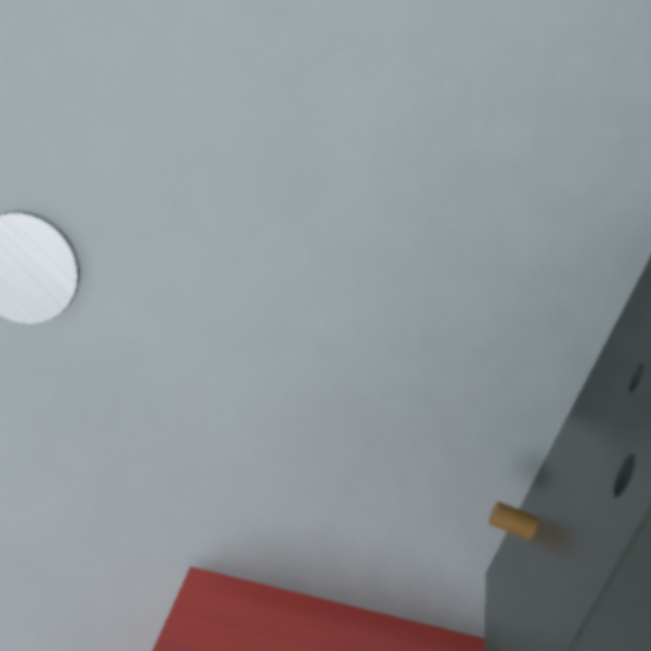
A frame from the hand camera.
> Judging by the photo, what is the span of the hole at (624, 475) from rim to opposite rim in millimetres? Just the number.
7
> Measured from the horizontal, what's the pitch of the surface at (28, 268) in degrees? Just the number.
0
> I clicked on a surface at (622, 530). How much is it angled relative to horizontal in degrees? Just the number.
90
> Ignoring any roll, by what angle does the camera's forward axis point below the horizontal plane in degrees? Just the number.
69
